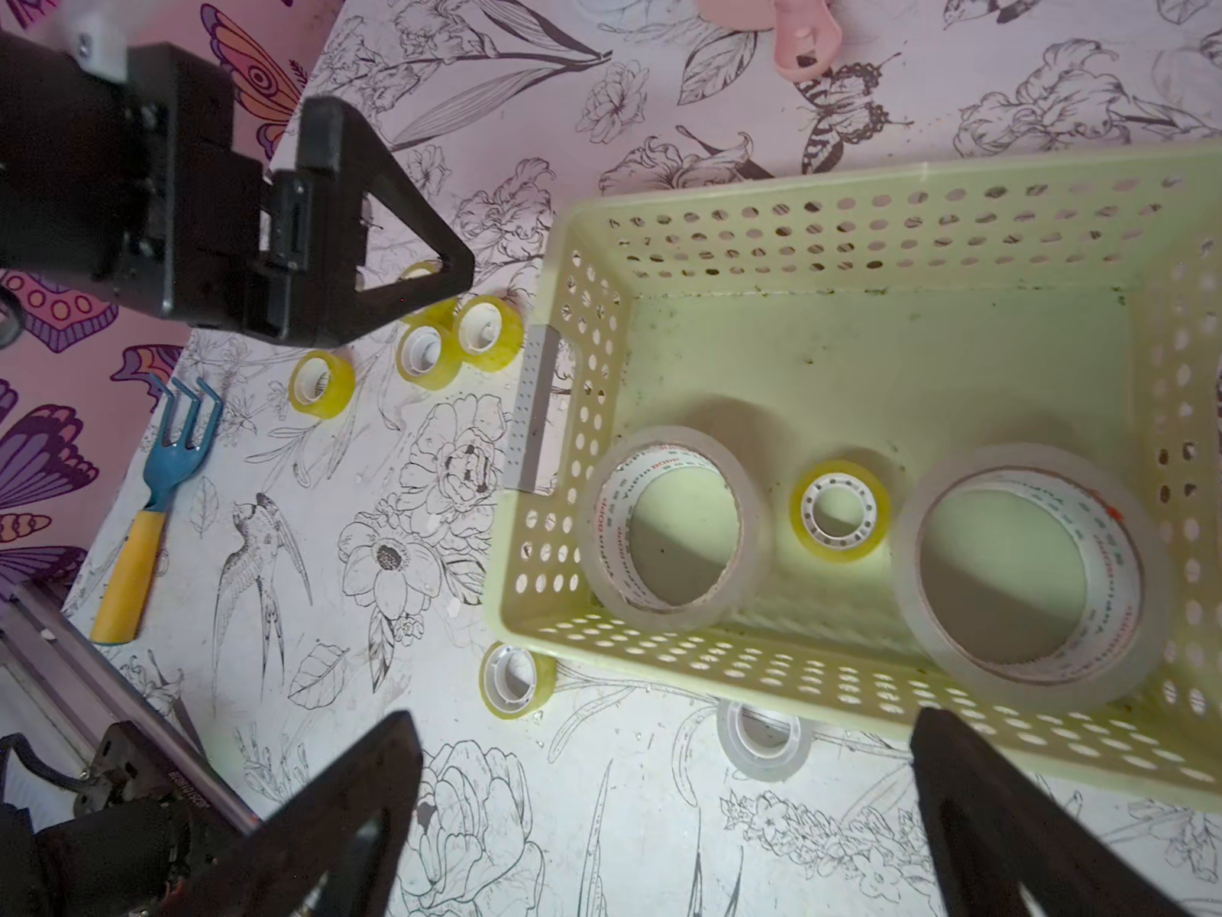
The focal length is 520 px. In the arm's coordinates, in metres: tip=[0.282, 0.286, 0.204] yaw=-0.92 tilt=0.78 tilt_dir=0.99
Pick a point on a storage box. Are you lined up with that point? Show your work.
Storage box: at (899, 335)
Spot straight below the gripper: (772, 663)
Offset right in the image: about 0.071 m
Offset up in the image: about 0.158 m
Image right, in the arm's axes = (cos(yaw), sin(yaw)) = (cos(-0.92), sin(-0.92)) = (0.606, -0.796)
Image up, in the arm's axes = (-sin(yaw), cos(yaw)) = (0.796, 0.606)
Move = offset right * image right + offset up * image up = 0.071 * (0.606, -0.796) + 0.158 * (0.796, 0.606) = (0.169, 0.039) m
New position = tip + move = (0.282, 0.286) + (0.169, 0.039) = (0.451, 0.325) m
Length of the move = sqrt(0.169^2 + 0.039^2) = 0.173 m
Lined up (within 0.02 m)? 0.173 >= 0.02, so no
